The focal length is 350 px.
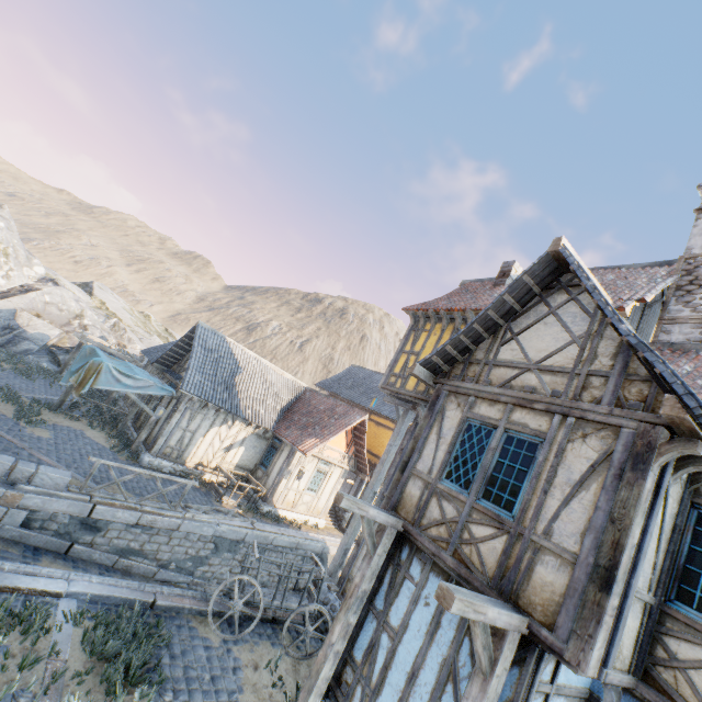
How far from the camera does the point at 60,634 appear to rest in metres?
5.82

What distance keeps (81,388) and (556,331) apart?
15.7 m

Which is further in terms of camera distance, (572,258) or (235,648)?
(235,648)

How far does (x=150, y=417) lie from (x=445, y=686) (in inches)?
569

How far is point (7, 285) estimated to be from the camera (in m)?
21.5

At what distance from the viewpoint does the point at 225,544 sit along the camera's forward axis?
13086 millimetres

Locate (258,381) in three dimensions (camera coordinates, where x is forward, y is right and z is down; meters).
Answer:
(18.89, -4.99, 1.62)

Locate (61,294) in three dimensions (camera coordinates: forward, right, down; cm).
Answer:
(2486, -2047, -400)

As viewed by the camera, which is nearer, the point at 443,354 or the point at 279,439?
the point at 443,354

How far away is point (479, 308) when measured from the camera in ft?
33.3

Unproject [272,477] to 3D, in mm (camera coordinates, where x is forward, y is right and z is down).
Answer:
(17109, -3823, 6175)

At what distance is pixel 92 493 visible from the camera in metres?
10.1

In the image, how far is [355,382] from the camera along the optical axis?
84.8ft

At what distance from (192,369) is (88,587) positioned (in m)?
9.80

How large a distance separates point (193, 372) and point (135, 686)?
1150 cm

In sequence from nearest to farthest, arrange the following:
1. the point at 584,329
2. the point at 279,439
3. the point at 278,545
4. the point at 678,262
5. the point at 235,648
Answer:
the point at 584,329 < the point at 235,648 < the point at 678,262 < the point at 278,545 < the point at 279,439

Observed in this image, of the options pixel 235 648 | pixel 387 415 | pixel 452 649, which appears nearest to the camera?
pixel 452 649

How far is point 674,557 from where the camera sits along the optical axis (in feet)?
15.1

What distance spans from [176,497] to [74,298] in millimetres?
20664

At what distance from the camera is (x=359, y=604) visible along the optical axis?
20.8 feet

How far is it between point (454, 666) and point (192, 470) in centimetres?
1397

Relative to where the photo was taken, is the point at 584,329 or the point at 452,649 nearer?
the point at 452,649

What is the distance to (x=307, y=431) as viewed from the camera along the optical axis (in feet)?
57.9
